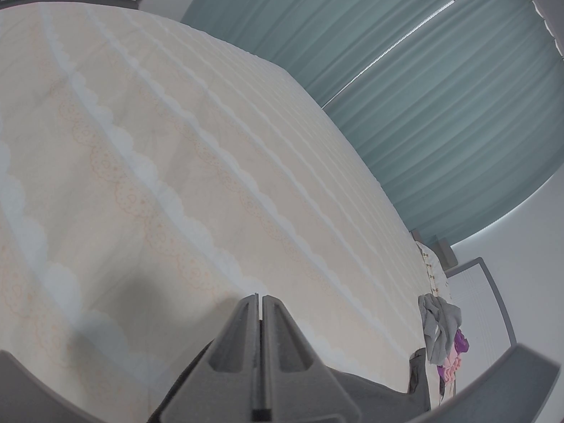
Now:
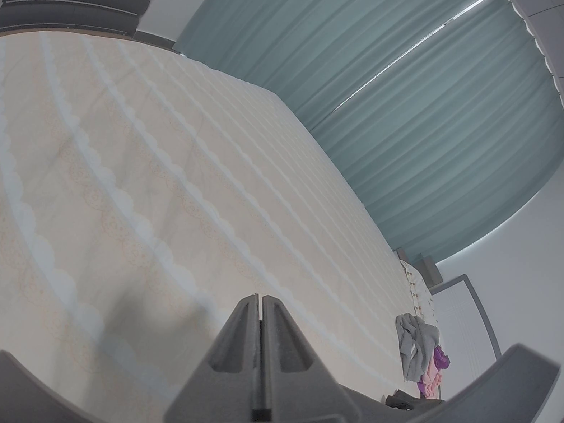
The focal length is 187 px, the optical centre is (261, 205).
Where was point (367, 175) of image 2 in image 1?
[382, 153]
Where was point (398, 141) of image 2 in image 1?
[412, 117]
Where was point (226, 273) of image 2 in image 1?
[251, 232]
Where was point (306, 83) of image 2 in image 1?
[315, 59]
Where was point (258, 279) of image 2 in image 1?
[288, 243]
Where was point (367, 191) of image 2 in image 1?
[381, 170]
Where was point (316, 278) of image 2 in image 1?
[346, 247]
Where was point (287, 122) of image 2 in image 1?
[299, 95]
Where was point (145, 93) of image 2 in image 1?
[151, 48]
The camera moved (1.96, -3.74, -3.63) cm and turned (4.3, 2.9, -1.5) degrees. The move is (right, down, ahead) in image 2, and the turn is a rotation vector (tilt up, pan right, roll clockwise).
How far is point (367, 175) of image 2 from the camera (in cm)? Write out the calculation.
Same point in image 1: (382, 153)
Lens distortion: too large to triangulate
Depth by eye ≈ 131.7 cm
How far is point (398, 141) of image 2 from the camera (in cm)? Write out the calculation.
Same point in image 1: (412, 117)
Lens distortion: too large to triangulate
Depth by eye ≈ 113.7 cm
